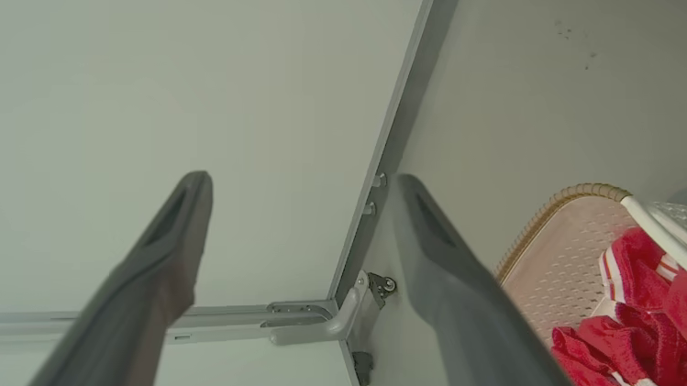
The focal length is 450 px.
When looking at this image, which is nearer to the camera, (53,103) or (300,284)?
(53,103)

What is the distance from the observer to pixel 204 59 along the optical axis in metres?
0.723

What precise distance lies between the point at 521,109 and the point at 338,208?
46.3cm

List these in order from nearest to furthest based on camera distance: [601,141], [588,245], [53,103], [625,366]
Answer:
[625,366], [588,245], [601,141], [53,103]

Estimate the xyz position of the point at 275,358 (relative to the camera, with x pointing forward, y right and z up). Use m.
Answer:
(1.014, -0.152, -0.364)

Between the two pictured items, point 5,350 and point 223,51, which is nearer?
point 223,51

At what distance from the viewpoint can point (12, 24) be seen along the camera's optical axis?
1.967 feet

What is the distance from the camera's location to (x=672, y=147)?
488mm

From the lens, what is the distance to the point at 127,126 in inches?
29.72

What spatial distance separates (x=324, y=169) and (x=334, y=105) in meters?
0.148

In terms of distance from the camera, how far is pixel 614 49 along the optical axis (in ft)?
1.772

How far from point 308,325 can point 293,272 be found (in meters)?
0.126

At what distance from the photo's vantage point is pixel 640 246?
45.7cm

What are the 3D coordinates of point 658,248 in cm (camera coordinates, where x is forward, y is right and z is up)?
(45.4, 28.7, -5.0)

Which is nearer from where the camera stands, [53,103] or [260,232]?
[53,103]

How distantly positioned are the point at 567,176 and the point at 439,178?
27.6 centimetres

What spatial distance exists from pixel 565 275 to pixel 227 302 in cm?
81.1

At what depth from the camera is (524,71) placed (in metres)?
0.666

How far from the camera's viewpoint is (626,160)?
53.4 cm

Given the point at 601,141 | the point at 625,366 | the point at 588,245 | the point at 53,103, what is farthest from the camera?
the point at 53,103

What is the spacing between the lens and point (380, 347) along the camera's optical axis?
1091 mm

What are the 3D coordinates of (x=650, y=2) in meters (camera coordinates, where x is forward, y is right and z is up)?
(0.498, 0.327, 0.204)

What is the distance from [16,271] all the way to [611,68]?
3.591ft
